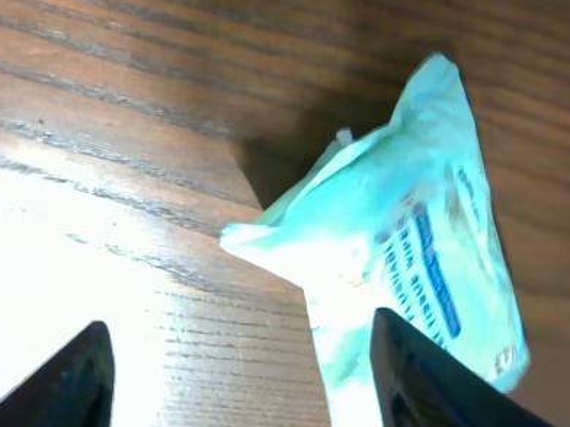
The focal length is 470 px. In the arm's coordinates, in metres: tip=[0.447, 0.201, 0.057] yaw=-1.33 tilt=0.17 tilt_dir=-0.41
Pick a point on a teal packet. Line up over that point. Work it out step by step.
Teal packet: pixel (377, 234)
Going straight down, the gripper lands at: (210, 229)
Gap right in the picture ≈ 0.043 m
Gap up in the picture ≈ 0.011 m
Picture right, in the arm's axes = (cos(yaw), sin(yaw)) = (cos(-1.33), sin(-1.33)) = (0.238, -0.971)
Picture up, in the arm's axes = (-sin(yaw), cos(yaw)) = (0.971, 0.238)
Move = gap right × picture right + gap up × picture up = 0.043 × (0.238, -0.971) + 0.011 × (0.971, 0.238) = (0.021, -0.039) m
Target = tip + move = (0.447, 0.201) + (0.021, -0.039) = (0.468, 0.162) m
Distance to move = √(0.021² + (-0.039)²) = 0.044 m
Lined up to begin with (within 0.02 m)? 0.044 ≥ 0.02, so no
